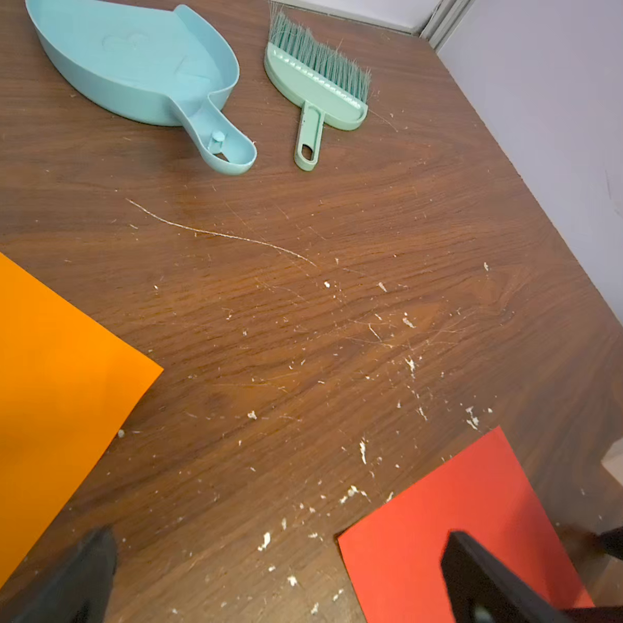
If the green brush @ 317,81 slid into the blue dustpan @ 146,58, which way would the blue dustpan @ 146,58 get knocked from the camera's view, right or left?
left
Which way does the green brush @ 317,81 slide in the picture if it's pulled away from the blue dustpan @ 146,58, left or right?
right
